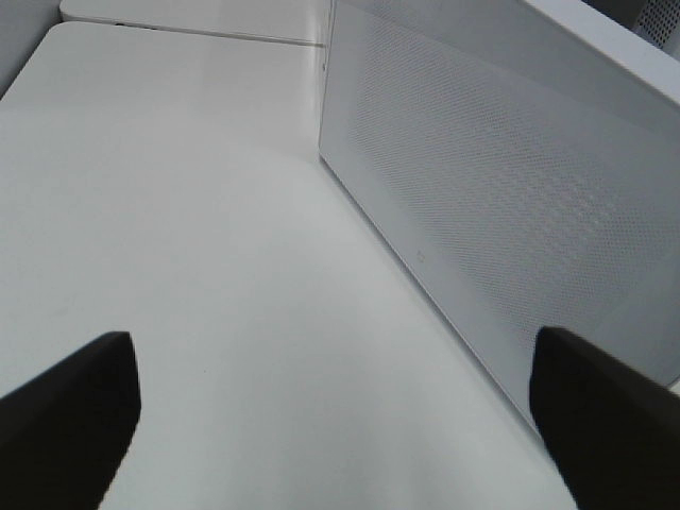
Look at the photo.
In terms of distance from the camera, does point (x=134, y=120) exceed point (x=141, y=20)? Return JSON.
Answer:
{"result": false}
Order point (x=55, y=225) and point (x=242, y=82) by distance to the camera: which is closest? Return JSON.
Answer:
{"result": "point (x=55, y=225)"}
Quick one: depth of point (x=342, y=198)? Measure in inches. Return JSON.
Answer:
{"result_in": 20.1}
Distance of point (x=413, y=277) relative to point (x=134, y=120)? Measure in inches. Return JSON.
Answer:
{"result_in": 13.2}
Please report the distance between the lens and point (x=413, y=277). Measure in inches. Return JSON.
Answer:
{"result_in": 17.9}
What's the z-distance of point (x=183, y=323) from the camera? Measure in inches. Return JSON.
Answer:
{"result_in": 16.1}
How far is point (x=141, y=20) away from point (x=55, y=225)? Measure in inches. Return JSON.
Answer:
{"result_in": 13.7}
